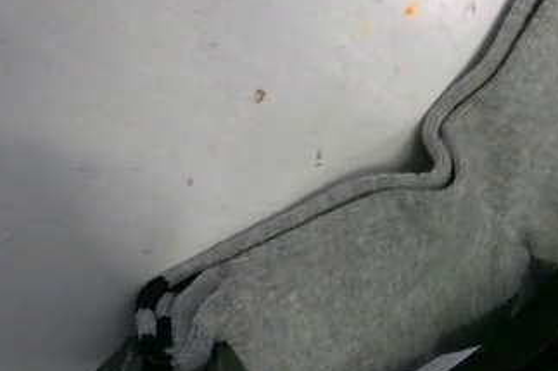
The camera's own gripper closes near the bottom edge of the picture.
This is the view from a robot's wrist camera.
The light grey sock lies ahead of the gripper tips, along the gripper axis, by 1.4 in.
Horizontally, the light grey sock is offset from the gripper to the right.
